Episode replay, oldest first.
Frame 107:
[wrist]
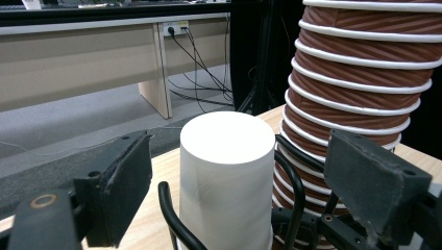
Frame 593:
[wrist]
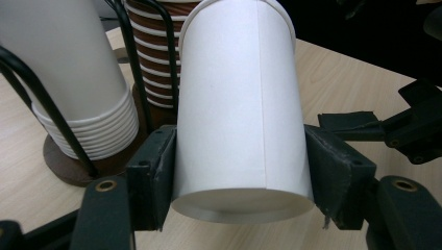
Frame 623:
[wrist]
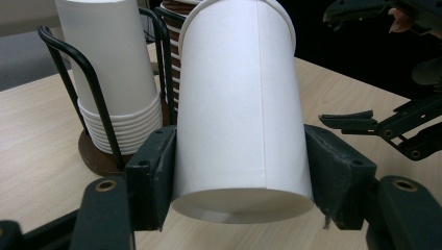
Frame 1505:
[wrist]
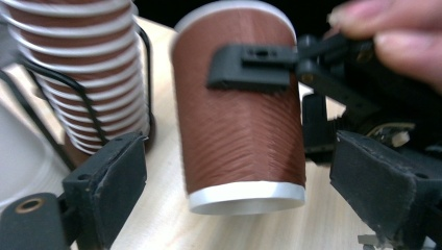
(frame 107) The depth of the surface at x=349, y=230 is 0.151 m.
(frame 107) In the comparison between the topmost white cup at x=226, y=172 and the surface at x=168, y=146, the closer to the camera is the topmost white cup at x=226, y=172.
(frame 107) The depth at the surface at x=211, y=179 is 0.116 m.
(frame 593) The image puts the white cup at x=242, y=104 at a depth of 0.077 m.
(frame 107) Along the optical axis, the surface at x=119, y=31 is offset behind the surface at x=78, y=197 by 1.208 m.
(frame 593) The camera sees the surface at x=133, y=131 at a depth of 0.220 m.
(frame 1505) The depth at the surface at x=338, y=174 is 0.092 m.
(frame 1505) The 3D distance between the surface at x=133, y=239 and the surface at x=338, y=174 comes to 0.200 m.
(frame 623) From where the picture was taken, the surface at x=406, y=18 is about 0.159 m away.
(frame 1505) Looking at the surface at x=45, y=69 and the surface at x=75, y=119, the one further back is the surface at x=75, y=119.
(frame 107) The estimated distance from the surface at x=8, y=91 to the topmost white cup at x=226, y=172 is 1.470 m.
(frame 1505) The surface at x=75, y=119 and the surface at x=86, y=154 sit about 0.062 m from each other.
